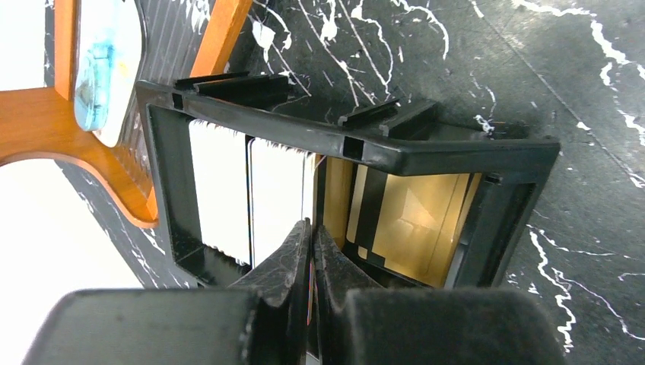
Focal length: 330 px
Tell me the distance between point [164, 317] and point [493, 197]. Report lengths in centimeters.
It comes to 11.5 cm.

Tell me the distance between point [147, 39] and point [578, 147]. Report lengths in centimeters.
It comes to 27.4 cm.

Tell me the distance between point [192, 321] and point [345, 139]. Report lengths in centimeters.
It comes to 8.8 cm.

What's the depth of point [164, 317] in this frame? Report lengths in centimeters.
3.2 cm.

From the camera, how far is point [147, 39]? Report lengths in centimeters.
It's about 24.2 cm away.

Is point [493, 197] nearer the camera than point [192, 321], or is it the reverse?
Point [192, 321] is nearer the lens.

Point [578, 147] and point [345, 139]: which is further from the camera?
Point [578, 147], it's more distant.

